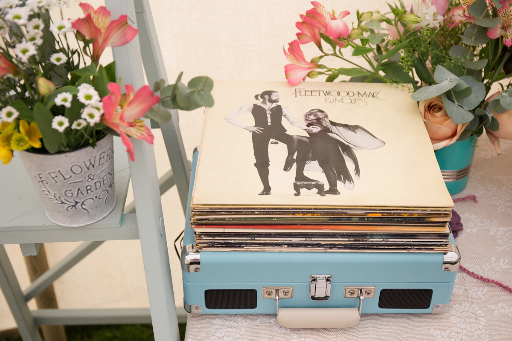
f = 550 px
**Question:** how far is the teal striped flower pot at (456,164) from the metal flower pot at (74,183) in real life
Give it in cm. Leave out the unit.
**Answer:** 61.6

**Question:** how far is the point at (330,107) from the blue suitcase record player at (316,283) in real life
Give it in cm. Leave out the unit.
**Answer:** 26.9

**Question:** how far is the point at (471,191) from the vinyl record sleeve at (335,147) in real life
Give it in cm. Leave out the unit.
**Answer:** 35.8

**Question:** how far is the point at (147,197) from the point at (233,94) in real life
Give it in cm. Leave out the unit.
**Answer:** 25.9

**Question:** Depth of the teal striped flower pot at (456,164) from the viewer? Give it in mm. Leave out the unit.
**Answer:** 920

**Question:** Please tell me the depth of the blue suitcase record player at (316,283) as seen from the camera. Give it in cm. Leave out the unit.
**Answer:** 72.8

